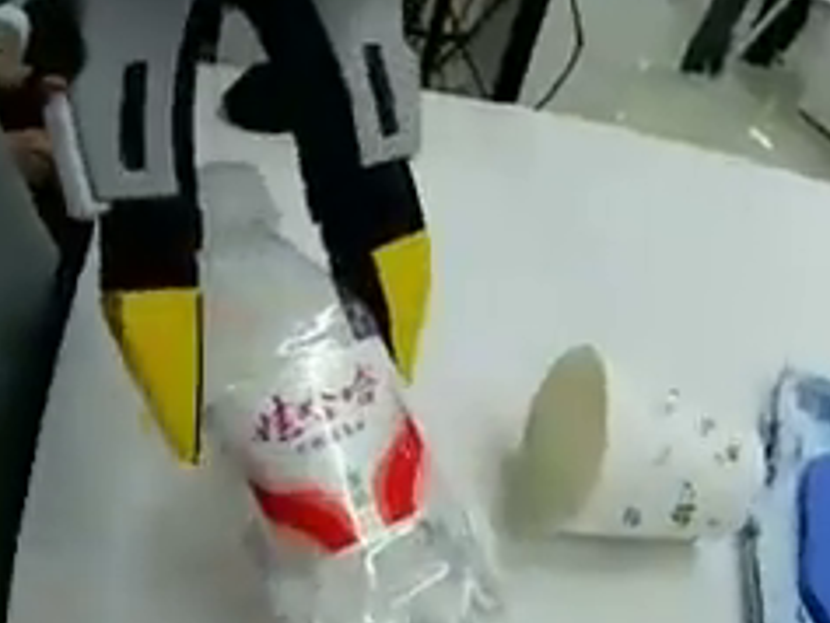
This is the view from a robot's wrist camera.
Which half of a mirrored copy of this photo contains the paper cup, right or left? Left
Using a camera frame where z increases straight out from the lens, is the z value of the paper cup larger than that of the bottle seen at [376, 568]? Yes
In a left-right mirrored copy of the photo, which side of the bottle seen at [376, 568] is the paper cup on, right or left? Left
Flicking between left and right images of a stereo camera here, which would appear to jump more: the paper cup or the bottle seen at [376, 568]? The bottle
